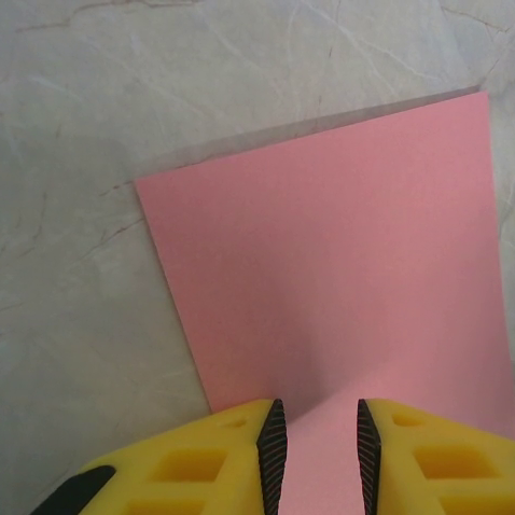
**Question:** What lateral offset separates the pink paper at pixel x=332, y=259 from the gripper's fingertips, in meters? Use signs: + is right.
**Answer:** 0.003

**Question:** Tell me how far into the scene the pink paper at pixel x=332, y=259 sits, measured from the camera. Measure in meters.
**Answer:** 0.096

